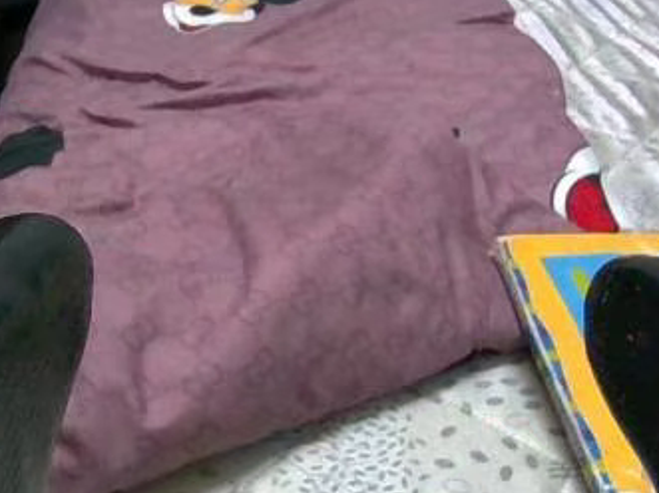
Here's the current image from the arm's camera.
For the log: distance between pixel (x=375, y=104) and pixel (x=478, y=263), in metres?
0.205 metres
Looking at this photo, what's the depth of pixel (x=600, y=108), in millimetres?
604 millimetres
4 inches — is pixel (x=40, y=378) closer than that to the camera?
yes
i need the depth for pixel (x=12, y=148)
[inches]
20.9 inches
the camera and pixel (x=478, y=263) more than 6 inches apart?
yes
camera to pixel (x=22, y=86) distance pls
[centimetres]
60.9 centimetres
